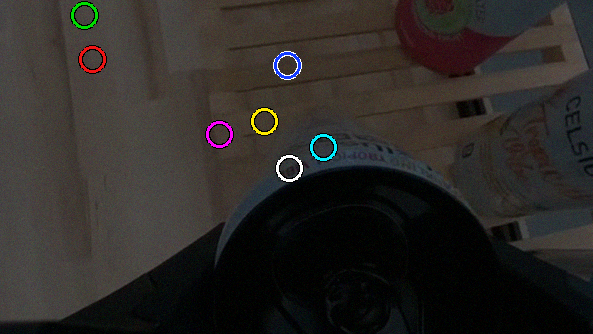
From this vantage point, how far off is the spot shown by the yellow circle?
0.236 meters.
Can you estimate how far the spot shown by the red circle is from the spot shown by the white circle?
0.394 meters.
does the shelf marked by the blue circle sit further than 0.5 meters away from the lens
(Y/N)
N.
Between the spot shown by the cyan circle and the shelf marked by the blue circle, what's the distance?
0.171 meters.
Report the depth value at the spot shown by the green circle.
0.410 meters.
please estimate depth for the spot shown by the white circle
0.079 meters.
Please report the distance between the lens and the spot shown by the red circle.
0.402 meters.
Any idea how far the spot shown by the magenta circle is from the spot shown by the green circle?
0.278 meters.
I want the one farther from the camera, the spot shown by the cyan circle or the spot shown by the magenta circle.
The spot shown by the magenta circle.
